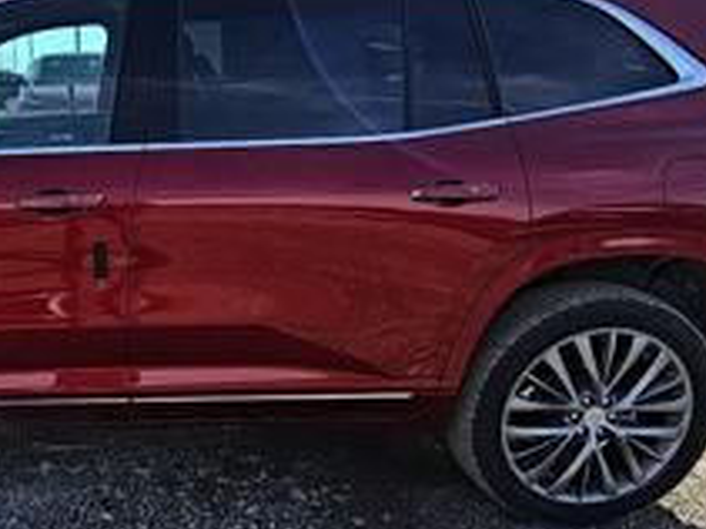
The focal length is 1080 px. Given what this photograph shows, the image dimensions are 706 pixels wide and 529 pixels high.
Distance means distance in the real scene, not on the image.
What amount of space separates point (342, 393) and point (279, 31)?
1179mm

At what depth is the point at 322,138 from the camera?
350 centimetres

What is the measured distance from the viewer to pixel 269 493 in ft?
12.5

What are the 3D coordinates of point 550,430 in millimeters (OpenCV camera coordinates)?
(622, 553, 3799)

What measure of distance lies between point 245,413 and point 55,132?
3.59 feet

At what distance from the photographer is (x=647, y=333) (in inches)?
150

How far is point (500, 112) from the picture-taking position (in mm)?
3698

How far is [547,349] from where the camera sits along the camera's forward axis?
12.3 ft

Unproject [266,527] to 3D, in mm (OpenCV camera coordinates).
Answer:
(-284, 864, 3557)

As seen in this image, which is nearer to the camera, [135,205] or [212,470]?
[135,205]

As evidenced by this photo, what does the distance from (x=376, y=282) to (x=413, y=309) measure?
0.51 feet

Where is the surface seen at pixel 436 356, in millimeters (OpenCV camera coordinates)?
(252, 303, 3667)

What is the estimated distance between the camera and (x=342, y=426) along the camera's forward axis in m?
3.98

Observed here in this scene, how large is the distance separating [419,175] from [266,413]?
89 centimetres

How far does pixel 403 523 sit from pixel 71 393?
3.90ft

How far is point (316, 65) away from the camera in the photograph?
356 centimetres

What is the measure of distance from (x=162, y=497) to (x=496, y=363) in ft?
3.92

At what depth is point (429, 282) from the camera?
358 cm

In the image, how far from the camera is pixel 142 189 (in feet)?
10.8
